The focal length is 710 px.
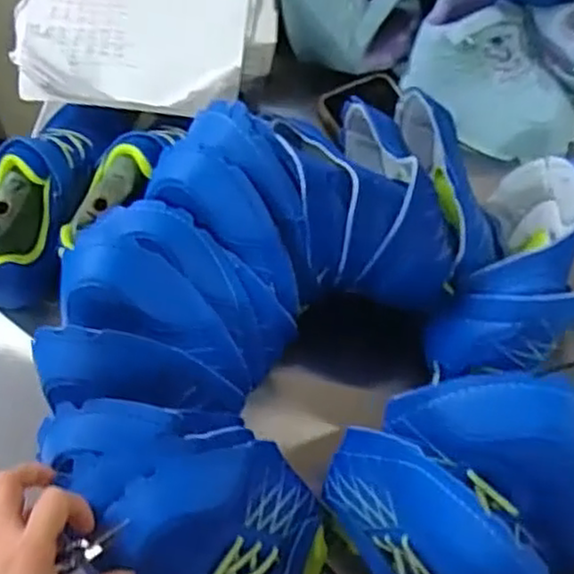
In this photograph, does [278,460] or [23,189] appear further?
[23,189]

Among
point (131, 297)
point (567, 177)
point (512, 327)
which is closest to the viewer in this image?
point (131, 297)

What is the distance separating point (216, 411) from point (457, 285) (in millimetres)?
204

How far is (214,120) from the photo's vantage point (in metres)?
0.543

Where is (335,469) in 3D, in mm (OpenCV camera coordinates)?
(35, 132, 510)

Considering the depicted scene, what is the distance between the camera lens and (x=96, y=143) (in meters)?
0.622

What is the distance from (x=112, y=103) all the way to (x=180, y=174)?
0.132 m

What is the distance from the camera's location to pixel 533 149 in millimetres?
739

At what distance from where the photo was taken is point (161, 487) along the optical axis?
423 mm

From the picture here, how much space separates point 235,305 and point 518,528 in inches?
9.41

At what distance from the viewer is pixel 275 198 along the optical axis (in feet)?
1.758

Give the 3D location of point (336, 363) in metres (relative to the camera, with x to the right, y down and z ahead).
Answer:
(0.048, 0.078, 0.720)

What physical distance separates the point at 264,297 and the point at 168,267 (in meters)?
0.079

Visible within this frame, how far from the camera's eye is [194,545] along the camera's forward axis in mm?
425

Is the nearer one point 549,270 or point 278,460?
point 278,460

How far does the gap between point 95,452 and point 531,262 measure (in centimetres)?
33.0

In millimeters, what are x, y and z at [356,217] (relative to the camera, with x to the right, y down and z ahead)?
(45, -46, 511)

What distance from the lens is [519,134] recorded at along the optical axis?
73.0 cm

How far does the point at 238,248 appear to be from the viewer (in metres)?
0.534

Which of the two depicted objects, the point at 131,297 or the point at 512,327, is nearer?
the point at 131,297

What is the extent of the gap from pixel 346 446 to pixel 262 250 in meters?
0.156

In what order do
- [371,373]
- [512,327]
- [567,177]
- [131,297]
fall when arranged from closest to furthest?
[131,297]
[512,327]
[567,177]
[371,373]

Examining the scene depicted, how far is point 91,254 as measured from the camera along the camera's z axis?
1.591 ft
